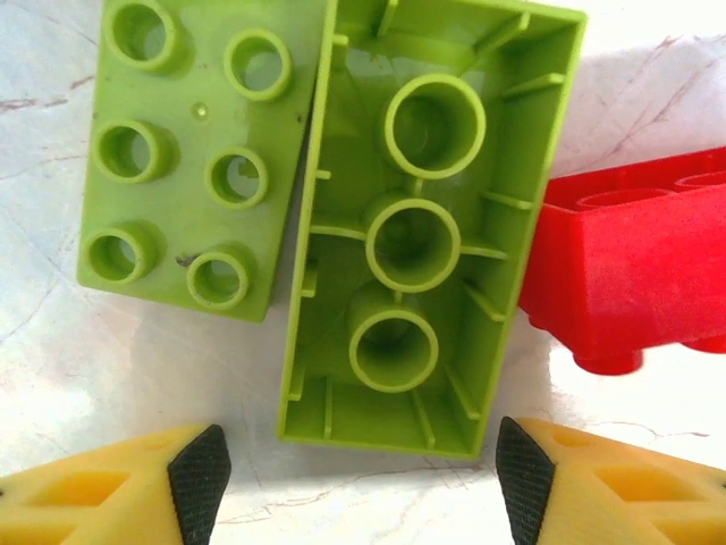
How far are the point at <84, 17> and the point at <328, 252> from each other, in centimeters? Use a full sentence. Between the point at <84, 17> and the point at <328, 252>, the distance is 5.4 cm.
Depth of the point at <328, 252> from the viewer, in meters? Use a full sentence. Measured from the camera, the point at <328, 252> is 0.078 m away.
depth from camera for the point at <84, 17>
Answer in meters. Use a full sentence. The z-distance from the camera to the point at <84, 17> is 0.071 m.
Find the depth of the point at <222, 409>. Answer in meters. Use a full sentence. The point at <222, 409> sits 0.090 m from the camera.
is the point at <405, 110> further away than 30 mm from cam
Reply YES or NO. YES.
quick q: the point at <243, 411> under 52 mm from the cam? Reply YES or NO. NO.
